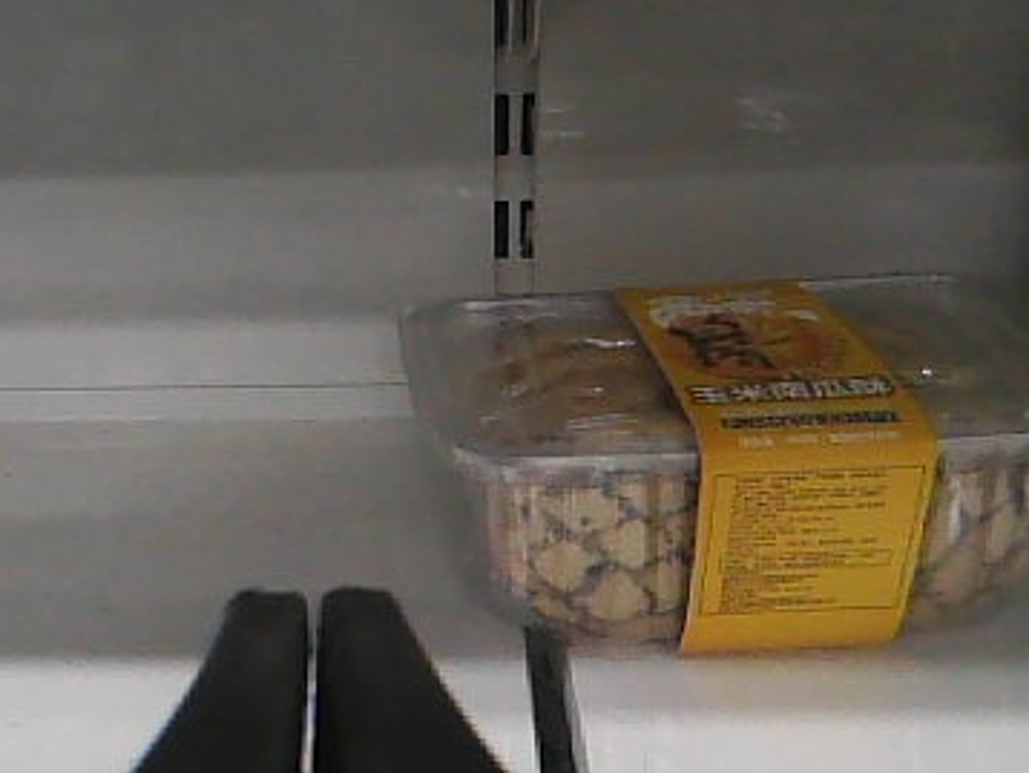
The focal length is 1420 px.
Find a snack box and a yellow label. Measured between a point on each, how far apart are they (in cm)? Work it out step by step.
Snack box: pixel (556, 415), depth ~ 48.7 cm
Yellow label: pixel (817, 443), depth ~ 44.8 cm
Difference in the image plane ~ 7.5 cm
Depth difference = 48.7 - 44.8 = 3.9 cm
Distance = sqrt(difference in the image plane**2 + depth difference**2) = sqrt(7.5**2 + 3.9**2) = 8.5 cm
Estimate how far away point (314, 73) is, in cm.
63.5
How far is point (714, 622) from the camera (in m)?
0.482
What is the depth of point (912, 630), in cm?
49.4
